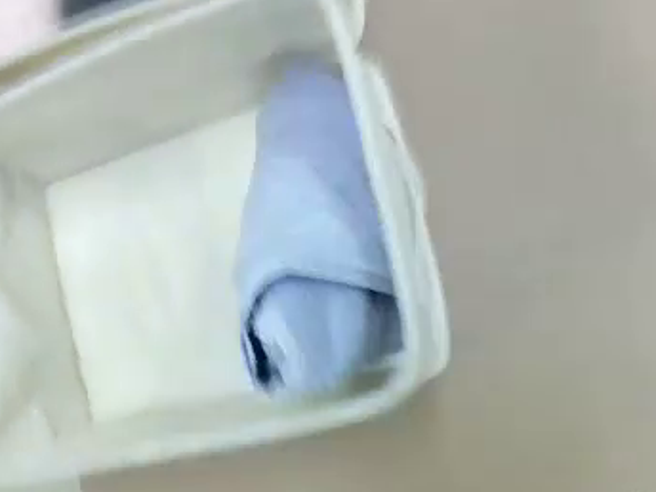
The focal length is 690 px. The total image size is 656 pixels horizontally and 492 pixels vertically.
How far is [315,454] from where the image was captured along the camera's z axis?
46.0 cm

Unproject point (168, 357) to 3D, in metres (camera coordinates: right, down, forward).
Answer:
(-0.115, 0.078, 0.485)

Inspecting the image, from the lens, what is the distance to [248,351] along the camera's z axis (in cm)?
27.9

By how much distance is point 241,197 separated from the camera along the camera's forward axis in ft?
1.581

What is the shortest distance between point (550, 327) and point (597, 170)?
0.109 meters

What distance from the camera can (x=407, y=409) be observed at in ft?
1.472

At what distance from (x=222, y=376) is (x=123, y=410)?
0.280 ft

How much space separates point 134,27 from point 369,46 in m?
0.174

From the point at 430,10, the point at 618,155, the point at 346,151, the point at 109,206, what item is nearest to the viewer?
the point at 346,151

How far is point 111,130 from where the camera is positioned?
1.529 ft

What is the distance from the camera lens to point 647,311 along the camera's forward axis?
0.418m

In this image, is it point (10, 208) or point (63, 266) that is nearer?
point (10, 208)

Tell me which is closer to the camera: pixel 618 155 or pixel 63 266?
pixel 618 155

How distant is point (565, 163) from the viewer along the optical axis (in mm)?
437

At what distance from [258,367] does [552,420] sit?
0.238 m

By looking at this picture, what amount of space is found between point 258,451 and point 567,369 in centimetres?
22.0

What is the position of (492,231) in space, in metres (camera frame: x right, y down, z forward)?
(0.107, -0.011, 0.445)

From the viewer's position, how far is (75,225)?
20.15 inches

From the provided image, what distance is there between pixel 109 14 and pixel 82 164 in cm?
17.2

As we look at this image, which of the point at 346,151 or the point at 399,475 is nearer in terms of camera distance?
the point at 346,151

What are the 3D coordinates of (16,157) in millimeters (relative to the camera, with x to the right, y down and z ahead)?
(-223, -68, 461)

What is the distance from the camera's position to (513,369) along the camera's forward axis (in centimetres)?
43.5

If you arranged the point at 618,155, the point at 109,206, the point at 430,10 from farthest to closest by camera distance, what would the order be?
1. the point at 109,206
2. the point at 430,10
3. the point at 618,155
